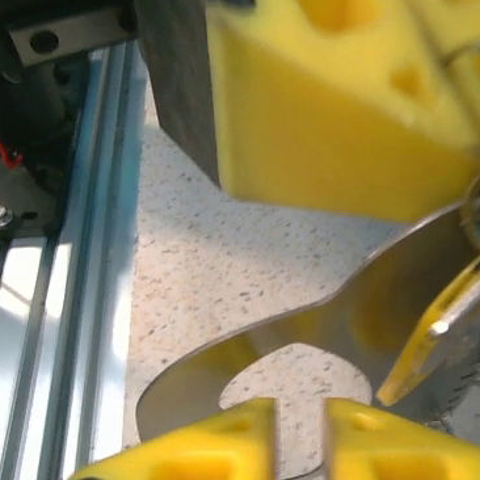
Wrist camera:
Q: lateral offset of the yellow key at pixel (442, 327) from the end effector's fingertips.
Answer: It comes to 20 millimetres to the right.
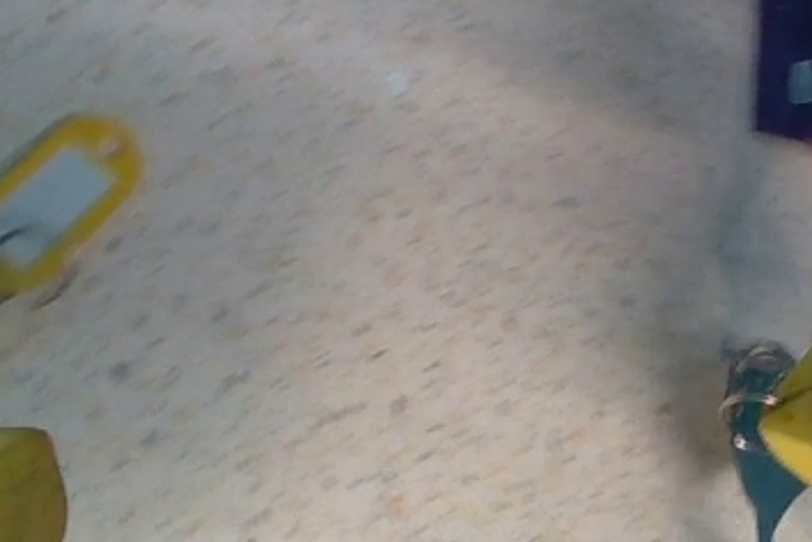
Q: lateral offset of the yellow-headed key from the end effector's fingertips.
Answer: It comes to 90 millimetres to the left.
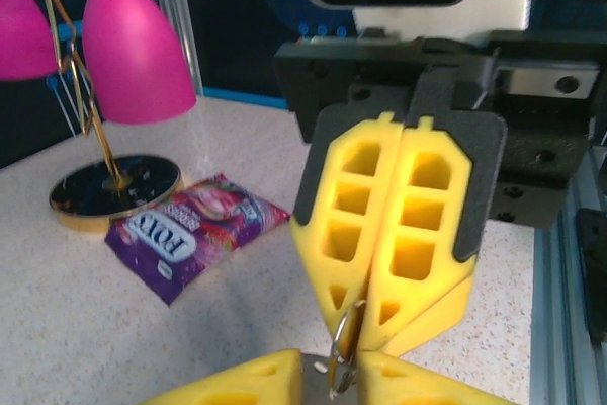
Q: lateral offset of the purple packet at pixel (193, 237) from the end effector's fingertips.
Answer: It comes to 137 millimetres to the left.
